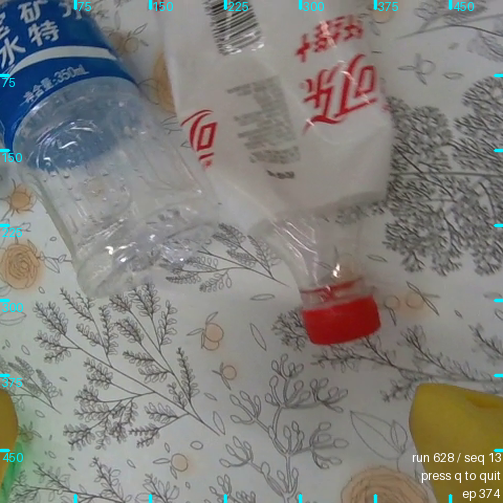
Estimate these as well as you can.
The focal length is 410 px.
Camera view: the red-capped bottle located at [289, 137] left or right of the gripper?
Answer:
right
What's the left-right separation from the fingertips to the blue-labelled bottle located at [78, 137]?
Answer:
5.3 cm to the left
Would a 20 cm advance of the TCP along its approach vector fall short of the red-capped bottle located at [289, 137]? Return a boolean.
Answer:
false
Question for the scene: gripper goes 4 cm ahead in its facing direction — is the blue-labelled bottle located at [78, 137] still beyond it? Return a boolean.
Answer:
true
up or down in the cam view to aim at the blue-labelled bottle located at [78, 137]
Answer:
up
